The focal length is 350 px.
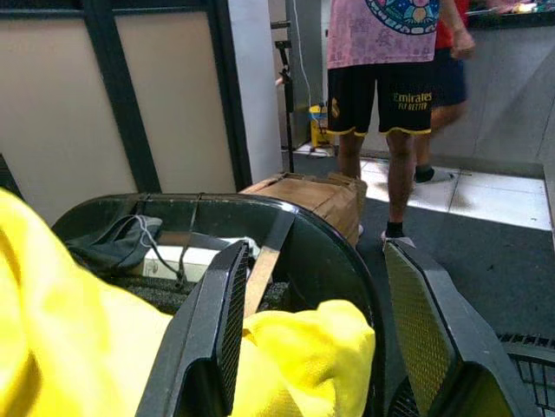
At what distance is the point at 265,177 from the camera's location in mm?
1176

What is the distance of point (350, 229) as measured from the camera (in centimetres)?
101.1

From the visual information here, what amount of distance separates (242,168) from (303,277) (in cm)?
78.1

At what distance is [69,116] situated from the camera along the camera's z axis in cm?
73.0

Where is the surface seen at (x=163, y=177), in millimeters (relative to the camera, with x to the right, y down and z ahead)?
(-287, -70, 916)

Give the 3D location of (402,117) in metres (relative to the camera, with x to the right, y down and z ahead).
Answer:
(0.395, -0.269, 1.091)

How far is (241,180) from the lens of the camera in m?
1.10

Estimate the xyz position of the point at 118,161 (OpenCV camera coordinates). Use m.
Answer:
(-0.363, -0.102, 0.824)

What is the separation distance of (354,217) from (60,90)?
0.77m

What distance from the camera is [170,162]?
921 millimetres

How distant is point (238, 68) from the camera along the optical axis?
1002 millimetres

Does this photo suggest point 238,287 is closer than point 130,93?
Yes

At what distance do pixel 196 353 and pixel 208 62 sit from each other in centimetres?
98.7

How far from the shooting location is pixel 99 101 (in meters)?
0.77

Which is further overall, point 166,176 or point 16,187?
point 166,176

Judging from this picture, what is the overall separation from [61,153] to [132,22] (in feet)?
1.09

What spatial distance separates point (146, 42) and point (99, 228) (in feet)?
1.99

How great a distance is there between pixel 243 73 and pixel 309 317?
2.968 feet

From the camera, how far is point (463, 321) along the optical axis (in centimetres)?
7.4

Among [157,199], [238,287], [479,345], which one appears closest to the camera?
[479,345]

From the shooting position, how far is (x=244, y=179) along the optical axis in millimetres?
1101

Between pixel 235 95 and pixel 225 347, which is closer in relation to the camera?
pixel 225 347

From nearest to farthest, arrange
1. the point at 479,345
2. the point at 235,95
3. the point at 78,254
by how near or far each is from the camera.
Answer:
1. the point at 479,345
2. the point at 78,254
3. the point at 235,95
